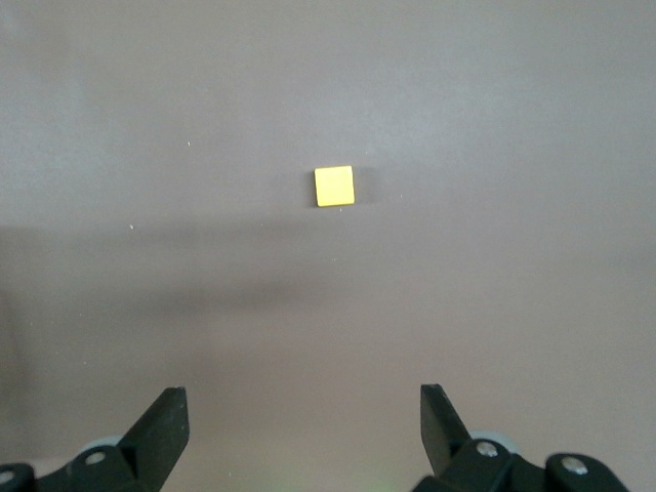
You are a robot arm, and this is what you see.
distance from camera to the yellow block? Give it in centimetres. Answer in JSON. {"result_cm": 53.6}
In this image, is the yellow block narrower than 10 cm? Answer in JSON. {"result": true}
